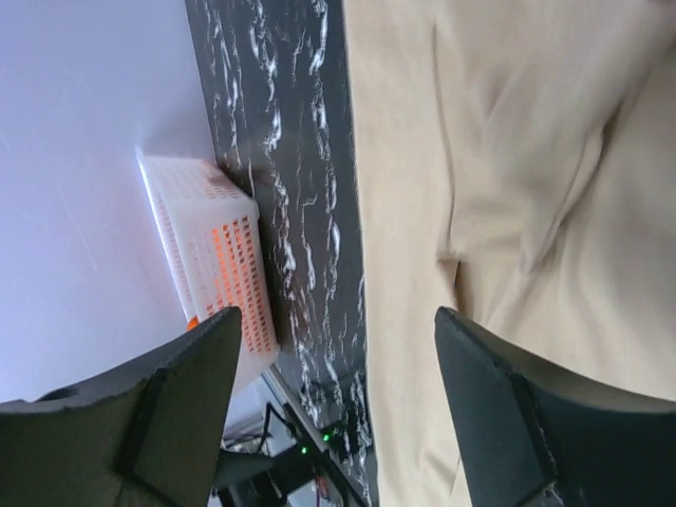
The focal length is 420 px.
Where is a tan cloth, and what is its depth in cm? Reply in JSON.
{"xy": [487, 100], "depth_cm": 17.9}
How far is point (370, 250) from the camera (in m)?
0.30
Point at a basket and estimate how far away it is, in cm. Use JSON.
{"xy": [205, 217], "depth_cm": 46.1}
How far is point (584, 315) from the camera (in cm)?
17.0
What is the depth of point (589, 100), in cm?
13.8
